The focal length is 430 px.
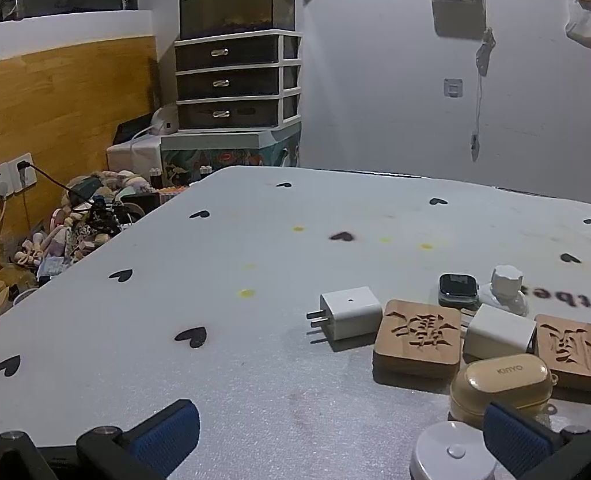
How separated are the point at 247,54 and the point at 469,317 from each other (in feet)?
3.268

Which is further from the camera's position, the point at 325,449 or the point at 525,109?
the point at 525,109

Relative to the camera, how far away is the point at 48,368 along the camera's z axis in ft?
1.042

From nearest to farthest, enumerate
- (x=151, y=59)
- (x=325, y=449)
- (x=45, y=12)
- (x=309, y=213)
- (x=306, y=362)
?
1. (x=325, y=449)
2. (x=306, y=362)
3. (x=309, y=213)
4. (x=45, y=12)
5. (x=151, y=59)

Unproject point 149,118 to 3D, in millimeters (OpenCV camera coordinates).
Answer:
(-506, -430, 1392)

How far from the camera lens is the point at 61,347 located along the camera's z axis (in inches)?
13.56

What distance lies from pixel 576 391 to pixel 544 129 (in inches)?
42.54

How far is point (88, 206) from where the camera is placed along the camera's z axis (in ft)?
3.197

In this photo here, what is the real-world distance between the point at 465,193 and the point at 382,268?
0.990ft

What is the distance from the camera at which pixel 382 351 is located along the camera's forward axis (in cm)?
29.6

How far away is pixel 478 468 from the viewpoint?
0.653 feet

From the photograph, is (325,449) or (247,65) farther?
(247,65)

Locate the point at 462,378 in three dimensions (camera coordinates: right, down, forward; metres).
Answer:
(0.104, 0.085, 0.244)

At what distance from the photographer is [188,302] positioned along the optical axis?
1.328 feet

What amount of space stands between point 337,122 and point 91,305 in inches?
42.05

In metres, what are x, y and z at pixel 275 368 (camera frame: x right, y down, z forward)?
(-0.016, 0.096, 0.316)

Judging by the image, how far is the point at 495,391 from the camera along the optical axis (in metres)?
0.229

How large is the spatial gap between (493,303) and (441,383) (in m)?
0.115

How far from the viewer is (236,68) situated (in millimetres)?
1123

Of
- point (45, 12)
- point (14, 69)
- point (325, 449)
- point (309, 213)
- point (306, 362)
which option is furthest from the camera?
point (45, 12)

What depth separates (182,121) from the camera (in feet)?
4.091

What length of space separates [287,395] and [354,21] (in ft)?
3.893

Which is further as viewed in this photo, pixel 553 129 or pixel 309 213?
pixel 553 129
